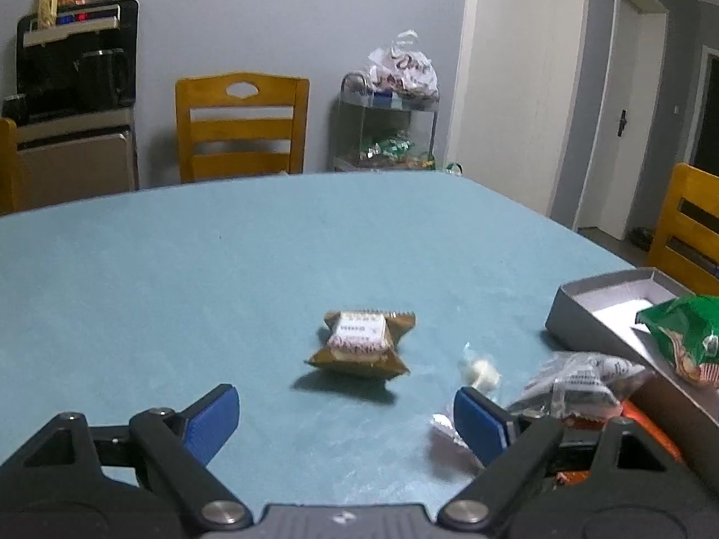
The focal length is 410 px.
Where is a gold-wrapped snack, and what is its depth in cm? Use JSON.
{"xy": [361, 347], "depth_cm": 23.2}
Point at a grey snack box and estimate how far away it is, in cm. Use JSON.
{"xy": [681, 409], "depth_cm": 18.0}
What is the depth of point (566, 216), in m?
2.436
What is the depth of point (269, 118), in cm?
132.0
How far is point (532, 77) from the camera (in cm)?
187.9
